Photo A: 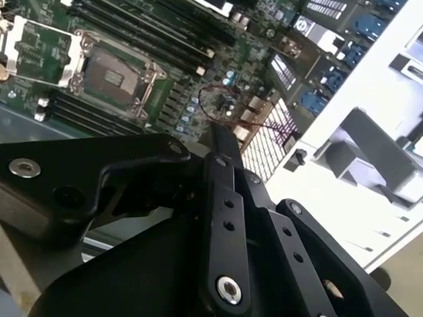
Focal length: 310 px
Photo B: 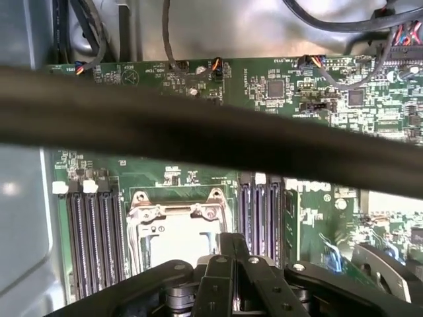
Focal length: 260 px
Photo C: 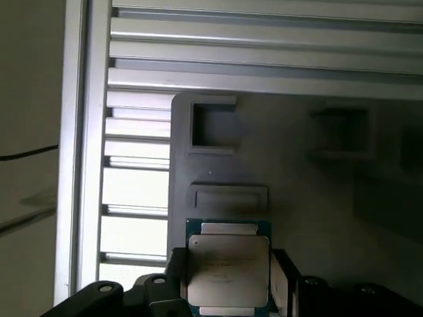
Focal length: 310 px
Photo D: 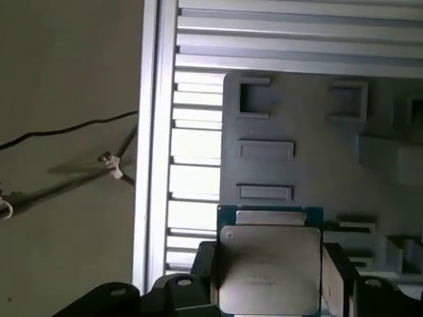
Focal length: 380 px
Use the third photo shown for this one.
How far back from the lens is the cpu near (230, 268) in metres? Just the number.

0.157

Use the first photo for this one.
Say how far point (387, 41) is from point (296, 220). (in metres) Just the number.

0.131

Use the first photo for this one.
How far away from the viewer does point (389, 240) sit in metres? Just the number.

0.513

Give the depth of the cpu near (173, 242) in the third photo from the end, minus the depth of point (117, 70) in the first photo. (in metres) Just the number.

-0.141

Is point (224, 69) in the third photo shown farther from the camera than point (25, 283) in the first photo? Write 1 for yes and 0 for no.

1

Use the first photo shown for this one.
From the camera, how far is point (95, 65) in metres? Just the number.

0.325

